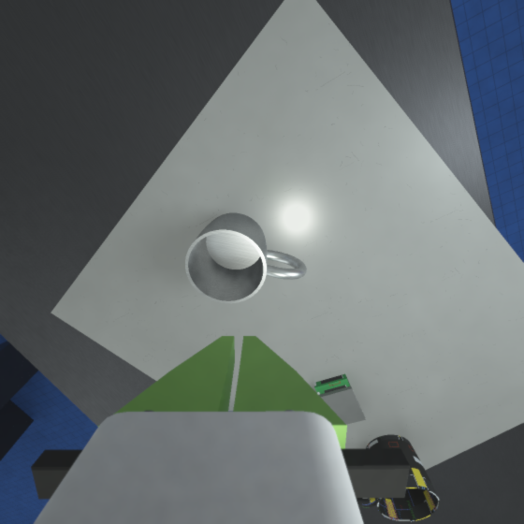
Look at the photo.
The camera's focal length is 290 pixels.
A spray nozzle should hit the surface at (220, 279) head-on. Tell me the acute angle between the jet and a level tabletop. 2°
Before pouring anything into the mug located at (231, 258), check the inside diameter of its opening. 7 cm
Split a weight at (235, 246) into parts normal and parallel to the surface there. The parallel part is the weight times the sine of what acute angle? 0°
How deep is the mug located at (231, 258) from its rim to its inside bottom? 6 cm
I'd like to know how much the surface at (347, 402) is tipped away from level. 8°
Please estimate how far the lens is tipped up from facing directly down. 25°
